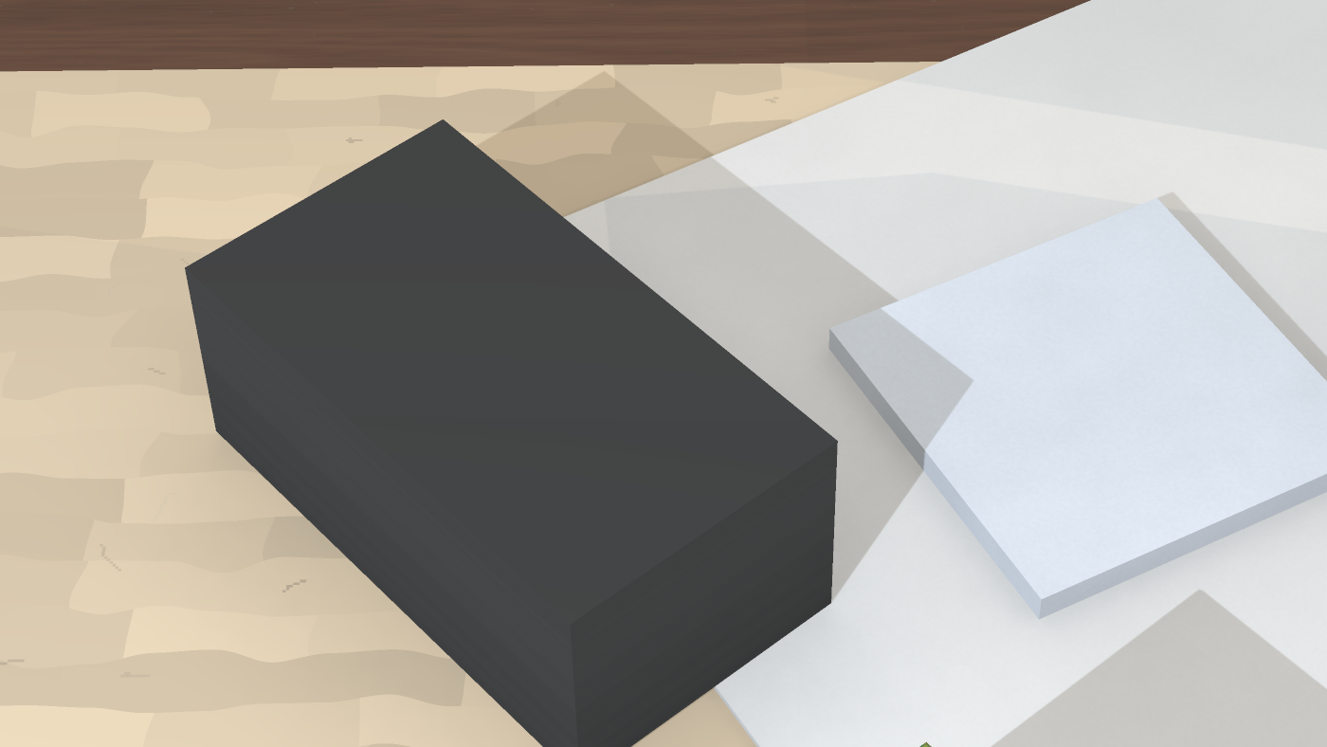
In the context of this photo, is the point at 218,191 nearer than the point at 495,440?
No

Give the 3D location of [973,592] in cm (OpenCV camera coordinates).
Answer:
(5.7, 4.0, 54.1)

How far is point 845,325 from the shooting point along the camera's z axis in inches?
22.80

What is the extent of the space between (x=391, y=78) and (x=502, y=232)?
10.9cm

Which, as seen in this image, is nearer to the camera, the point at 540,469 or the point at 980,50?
the point at 540,469

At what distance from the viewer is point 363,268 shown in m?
0.537

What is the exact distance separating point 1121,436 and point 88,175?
223 millimetres

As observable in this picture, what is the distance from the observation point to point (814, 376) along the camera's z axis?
57.8 centimetres

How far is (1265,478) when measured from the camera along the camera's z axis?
0.551 meters

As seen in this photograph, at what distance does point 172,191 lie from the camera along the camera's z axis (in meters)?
0.619

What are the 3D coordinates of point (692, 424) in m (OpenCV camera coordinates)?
(0.005, 0.009, 0.510)

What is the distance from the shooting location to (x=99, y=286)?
0.600 metres

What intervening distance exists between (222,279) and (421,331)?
0.129ft

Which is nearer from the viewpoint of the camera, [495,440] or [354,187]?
[495,440]

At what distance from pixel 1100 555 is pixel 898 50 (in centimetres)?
115.8

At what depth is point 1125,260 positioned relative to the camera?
590mm

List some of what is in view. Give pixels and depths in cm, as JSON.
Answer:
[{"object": "block", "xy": [518, 440], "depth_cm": 50.9}]

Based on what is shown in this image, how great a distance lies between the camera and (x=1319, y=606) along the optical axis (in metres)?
0.538
